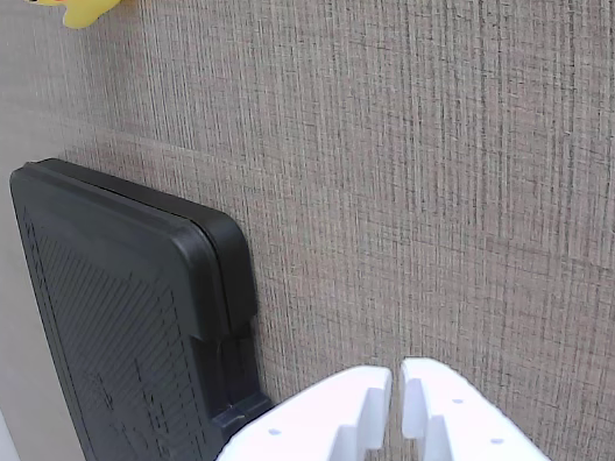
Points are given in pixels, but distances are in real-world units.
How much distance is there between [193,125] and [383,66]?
2.56 inches

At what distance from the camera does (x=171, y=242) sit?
16.1cm

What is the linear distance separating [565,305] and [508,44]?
0.163ft

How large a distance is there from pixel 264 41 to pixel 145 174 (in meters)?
0.070

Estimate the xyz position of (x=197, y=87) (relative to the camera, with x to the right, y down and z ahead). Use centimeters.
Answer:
(-2.9, -3.7, 16.3)

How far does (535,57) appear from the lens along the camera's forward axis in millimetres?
100

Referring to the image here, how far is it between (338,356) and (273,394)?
0.036 m

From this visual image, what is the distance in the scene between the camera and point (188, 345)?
6.77 inches

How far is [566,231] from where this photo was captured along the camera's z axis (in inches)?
4.22

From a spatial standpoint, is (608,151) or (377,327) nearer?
(608,151)

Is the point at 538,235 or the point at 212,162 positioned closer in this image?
the point at 538,235

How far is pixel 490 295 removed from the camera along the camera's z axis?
0.124 metres

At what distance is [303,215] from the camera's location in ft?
0.498

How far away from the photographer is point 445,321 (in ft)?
0.440

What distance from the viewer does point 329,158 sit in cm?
14.0

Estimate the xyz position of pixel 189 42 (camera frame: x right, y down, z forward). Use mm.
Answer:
(-32, -49, 159)

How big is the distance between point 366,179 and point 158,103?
0.241 feet

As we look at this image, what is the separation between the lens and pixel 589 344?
0.364ft

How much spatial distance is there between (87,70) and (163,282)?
0.082 metres

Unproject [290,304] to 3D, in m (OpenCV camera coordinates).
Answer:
(-0.004, 0.019, 0.166)

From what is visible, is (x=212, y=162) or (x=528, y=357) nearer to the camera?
(x=528, y=357)
